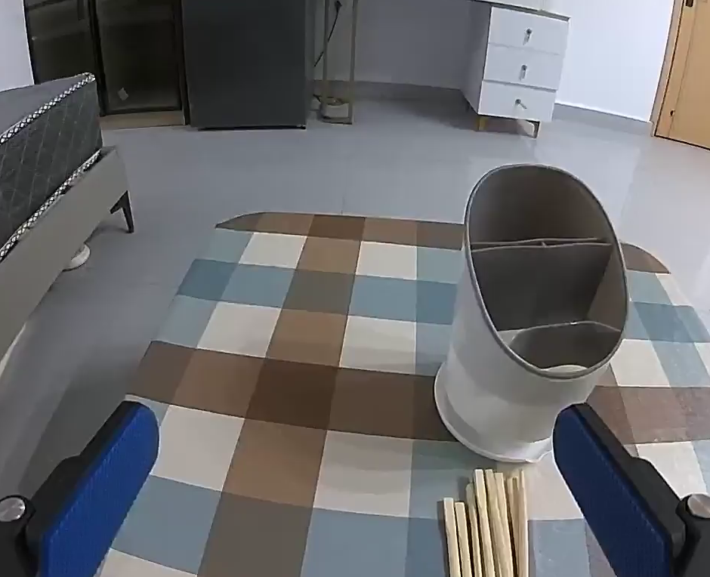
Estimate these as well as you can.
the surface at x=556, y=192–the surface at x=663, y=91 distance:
259 centimeters
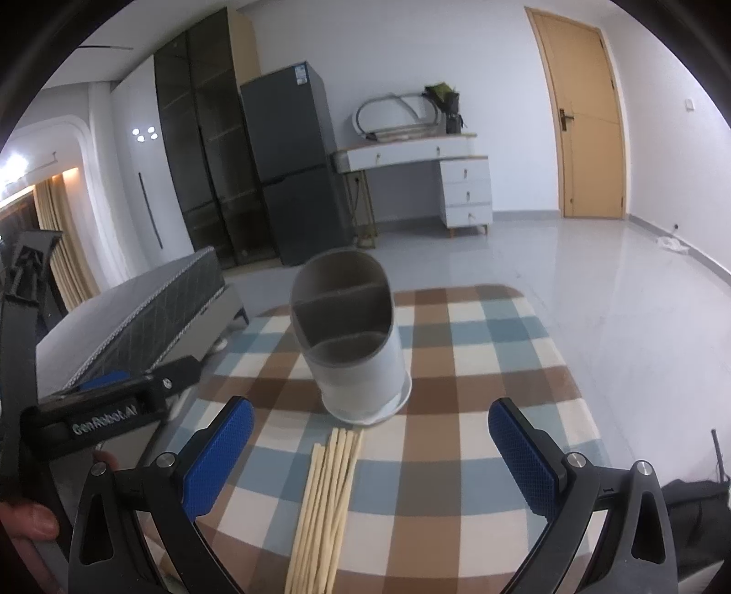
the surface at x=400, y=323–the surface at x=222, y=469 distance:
42 centimeters
